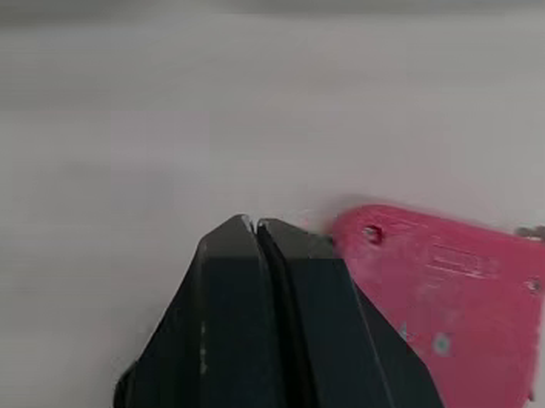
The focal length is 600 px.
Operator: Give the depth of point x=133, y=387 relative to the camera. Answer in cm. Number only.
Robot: 6.4
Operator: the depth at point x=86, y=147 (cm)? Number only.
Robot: 12.6
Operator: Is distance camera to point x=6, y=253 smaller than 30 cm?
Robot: Yes
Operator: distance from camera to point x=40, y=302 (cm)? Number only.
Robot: 12.3
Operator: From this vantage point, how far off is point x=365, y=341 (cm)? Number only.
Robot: 6.7
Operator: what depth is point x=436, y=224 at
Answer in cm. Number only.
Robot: 14.6
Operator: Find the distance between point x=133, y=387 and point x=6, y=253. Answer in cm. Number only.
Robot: 7.0
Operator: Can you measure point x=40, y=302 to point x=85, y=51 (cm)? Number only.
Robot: 5.4
